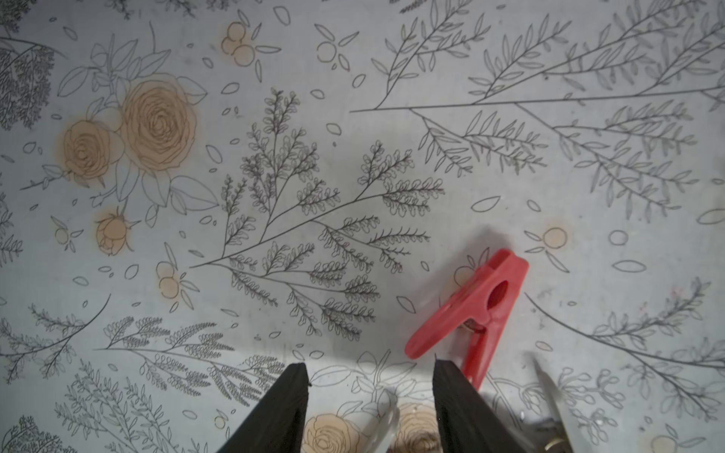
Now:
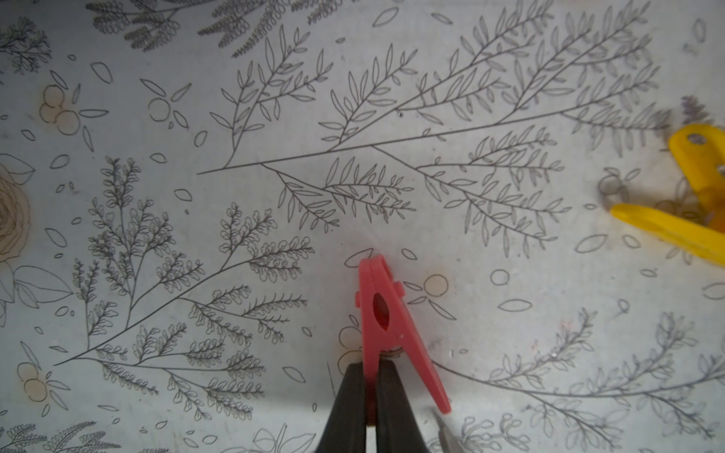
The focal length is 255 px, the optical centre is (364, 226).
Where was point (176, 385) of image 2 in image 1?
[295, 300]
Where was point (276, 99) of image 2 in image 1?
[434, 52]
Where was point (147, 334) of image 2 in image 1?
[278, 250]
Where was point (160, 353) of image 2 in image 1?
[286, 269]
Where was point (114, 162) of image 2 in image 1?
[278, 93]
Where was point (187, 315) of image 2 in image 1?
[317, 236]
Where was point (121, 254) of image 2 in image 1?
[268, 175]
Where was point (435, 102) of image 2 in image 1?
[580, 70]
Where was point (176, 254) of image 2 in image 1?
[317, 181]
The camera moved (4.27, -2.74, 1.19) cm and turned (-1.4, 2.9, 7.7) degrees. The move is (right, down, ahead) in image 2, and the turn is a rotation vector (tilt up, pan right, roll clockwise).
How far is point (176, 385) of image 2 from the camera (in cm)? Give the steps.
Same point in image 1: (295, 300)
Lens distortion: small, but non-square pixels can throw off triangulation
Depth by eye ≈ 10.4 cm
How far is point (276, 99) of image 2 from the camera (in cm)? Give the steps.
Same point in image 1: (434, 52)
Lens distortion: small, but non-square pixels can throw off triangulation
Depth by eye ≈ 8.6 cm
